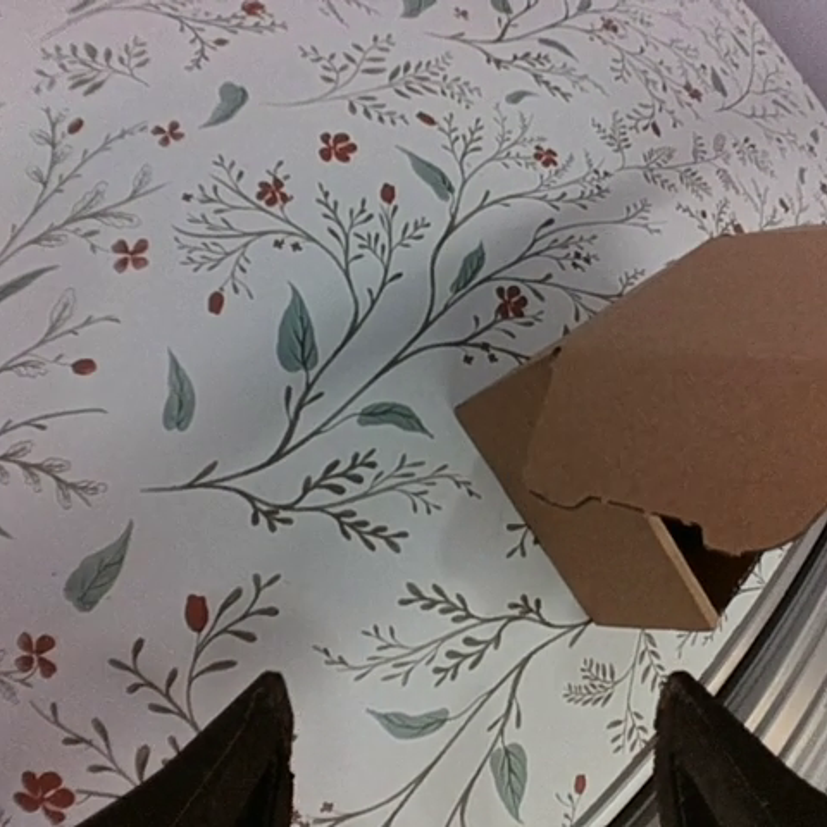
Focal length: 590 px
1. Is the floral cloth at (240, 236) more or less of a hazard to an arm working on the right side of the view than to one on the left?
less
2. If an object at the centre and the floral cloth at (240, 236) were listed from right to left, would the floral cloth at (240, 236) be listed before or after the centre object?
after
